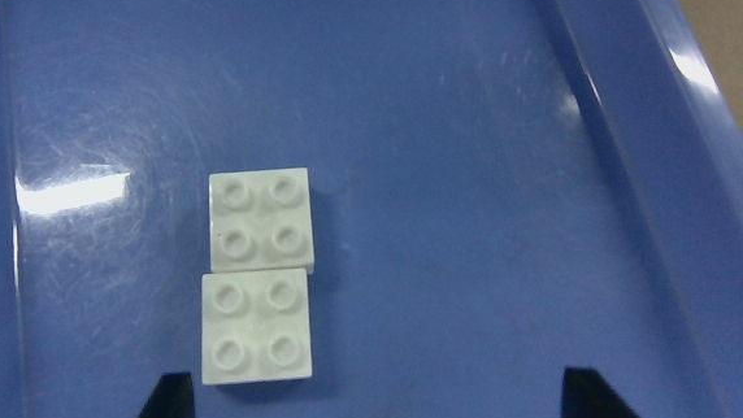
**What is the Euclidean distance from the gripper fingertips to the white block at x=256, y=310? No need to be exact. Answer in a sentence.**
The distance from the fingertips to the white block at x=256, y=310 is 4 centimetres.

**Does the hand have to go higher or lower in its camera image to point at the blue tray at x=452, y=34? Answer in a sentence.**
In the wrist camera image, pointing straight at the blue tray requires the gripper to move up.

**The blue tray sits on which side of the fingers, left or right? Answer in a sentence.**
To line up with the blue tray, the gripper must shift right.

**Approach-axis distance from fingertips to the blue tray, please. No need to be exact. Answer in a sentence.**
Depth-wise, along the approach, the blue tray lies in front of the fingers by 9 centimetres.

